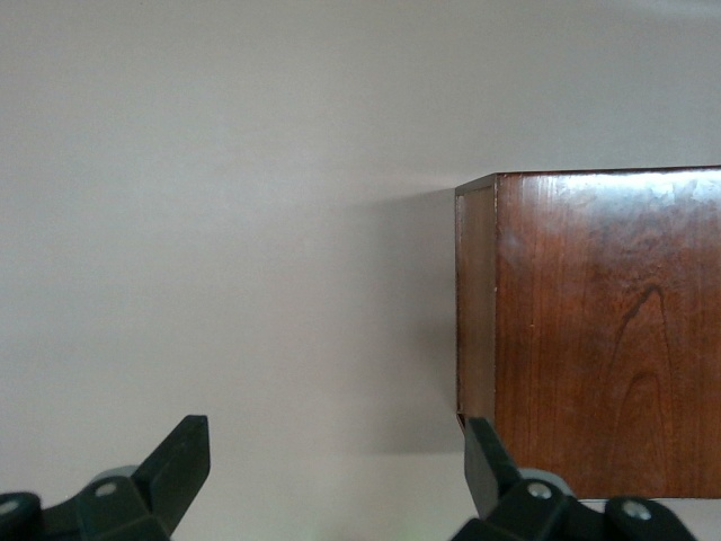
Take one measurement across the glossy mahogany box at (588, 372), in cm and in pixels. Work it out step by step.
Actual span ≈ 33.4 cm
Opposite edges: (588, 171), (588, 496)
Span in pixels = 496 - 171 = 325 px
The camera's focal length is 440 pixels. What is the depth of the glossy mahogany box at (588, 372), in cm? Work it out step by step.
Distance = focal length * actual span / span in pixels = 440 * 33.4 / 325 = 45.2 cm
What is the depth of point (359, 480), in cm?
68.0
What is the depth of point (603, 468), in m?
0.45
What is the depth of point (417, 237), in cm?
63.2
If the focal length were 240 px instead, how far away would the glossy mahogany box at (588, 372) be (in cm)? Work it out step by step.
Distance = focal length * actual span / span in pixels = 240 * 33.4 / 325 = 24.7 cm
